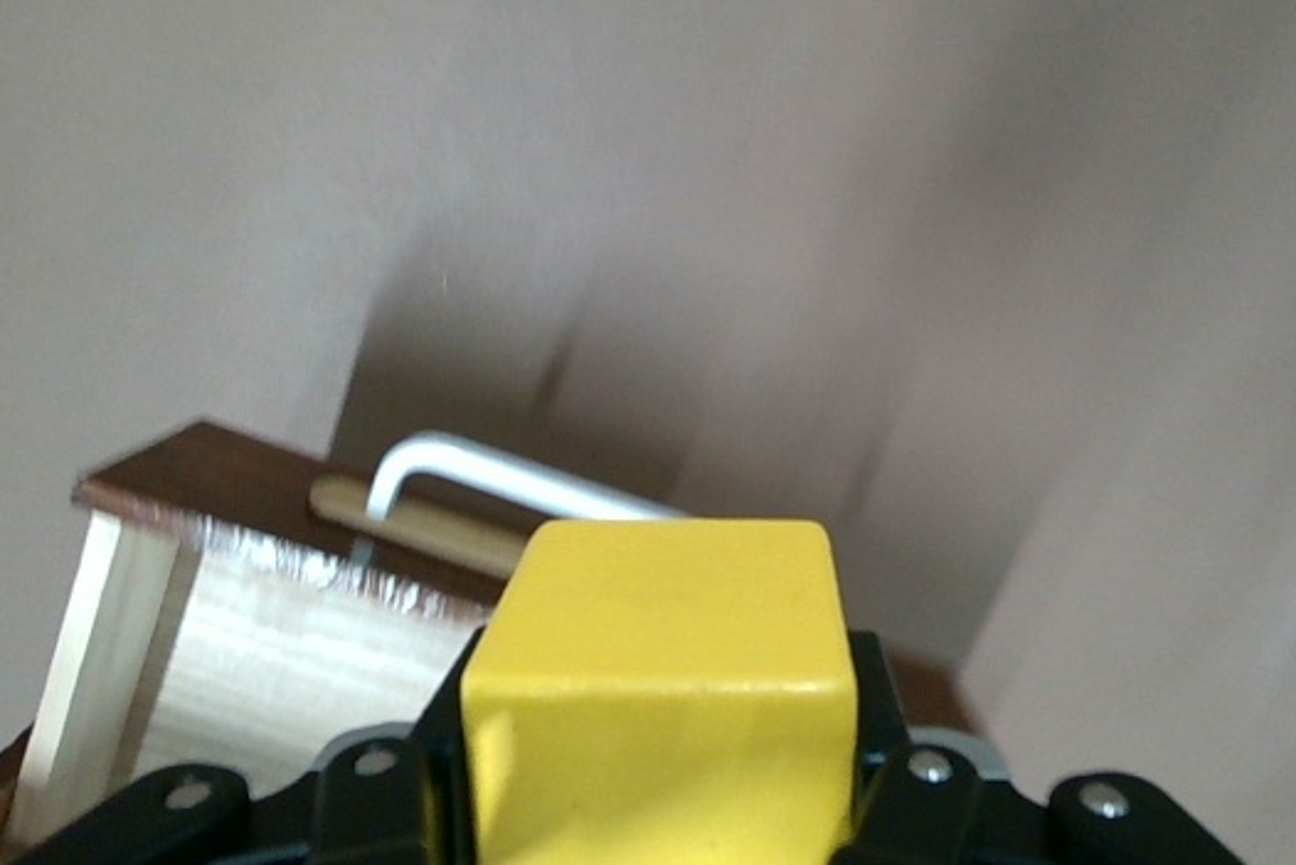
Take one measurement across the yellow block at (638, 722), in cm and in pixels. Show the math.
True span ≈ 5.0 cm
Edges: (466, 722), (853, 722)
Span in pixels = 853 − 466 = 387 px
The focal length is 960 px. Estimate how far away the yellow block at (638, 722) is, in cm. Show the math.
Depth = focal length × true span / span in pixels = 960 × 5.0 / 387 = 12.4 cm
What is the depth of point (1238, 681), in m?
0.535
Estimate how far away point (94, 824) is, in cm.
10.2
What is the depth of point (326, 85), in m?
0.455
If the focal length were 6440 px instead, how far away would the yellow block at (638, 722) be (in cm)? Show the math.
Depth = focal length × true span / span in pixels = 6440 × 5.0 / 387 = 83.2 cm
